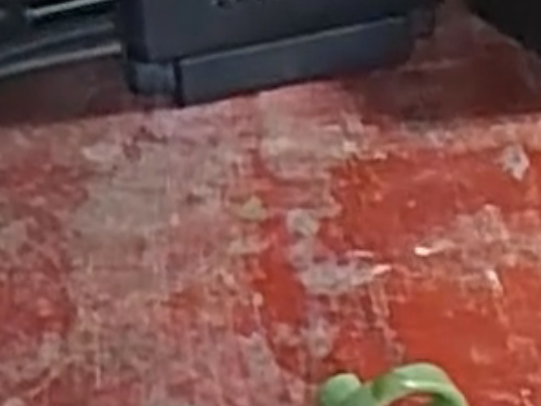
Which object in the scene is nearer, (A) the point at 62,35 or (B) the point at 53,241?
(B) the point at 53,241

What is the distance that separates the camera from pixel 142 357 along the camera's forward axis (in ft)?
0.730

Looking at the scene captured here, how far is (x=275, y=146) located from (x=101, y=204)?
4.2 cm

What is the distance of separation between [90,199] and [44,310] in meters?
0.035

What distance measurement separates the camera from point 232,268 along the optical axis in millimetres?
239

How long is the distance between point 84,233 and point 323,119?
62 mm

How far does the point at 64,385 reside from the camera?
0.717ft

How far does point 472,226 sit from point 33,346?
0.090 metres

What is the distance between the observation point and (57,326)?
23.0 cm

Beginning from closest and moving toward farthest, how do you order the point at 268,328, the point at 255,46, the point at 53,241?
1. the point at 268,328
2. the point at 53,241
3. the point at 255,46

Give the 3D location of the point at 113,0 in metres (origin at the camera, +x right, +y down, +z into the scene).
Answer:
(-0.037, -0.048, 0.281)

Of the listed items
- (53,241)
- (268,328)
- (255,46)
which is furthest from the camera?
(255,46)

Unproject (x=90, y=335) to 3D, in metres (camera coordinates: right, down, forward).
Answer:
(-0.034, 0.025, 0.227)

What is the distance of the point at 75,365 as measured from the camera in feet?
0.729

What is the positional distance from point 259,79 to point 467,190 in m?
0.061

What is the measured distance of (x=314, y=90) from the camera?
0.285 m

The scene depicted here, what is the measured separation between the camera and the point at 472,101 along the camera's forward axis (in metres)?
0.280

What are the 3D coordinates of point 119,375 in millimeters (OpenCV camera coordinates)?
(-27, 31, 219)

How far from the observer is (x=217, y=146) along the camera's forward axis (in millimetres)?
272

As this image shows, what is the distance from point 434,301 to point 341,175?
0.043m

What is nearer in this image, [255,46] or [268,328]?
[268,328]

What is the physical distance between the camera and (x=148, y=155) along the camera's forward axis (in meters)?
0.272
